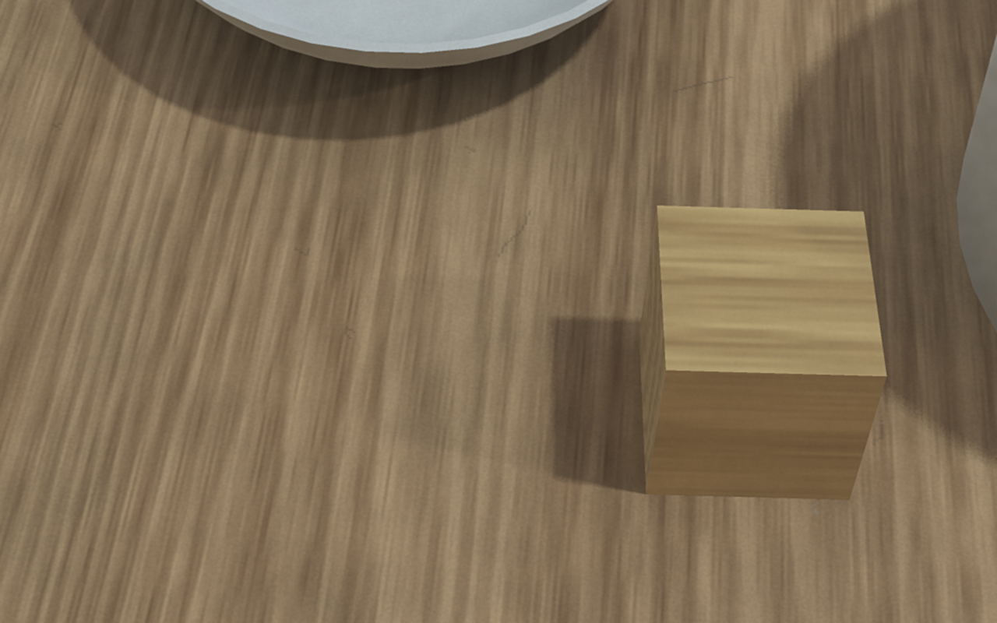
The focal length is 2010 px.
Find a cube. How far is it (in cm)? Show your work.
Pixel: (759, 353)
Opposite edges: (759, 497), (766, 209)
Apparent span = √((766 − 759)² + (497 − 209)²) = 288 px
Physical span ≈ 6.2 cm
Depth = focal length × physical span ÷ apparent span = 2010 × 6.2 ÷ 288 = 43.3 cm
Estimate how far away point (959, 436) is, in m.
0.449
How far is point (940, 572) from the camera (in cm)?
42.6
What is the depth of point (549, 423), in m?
0.448
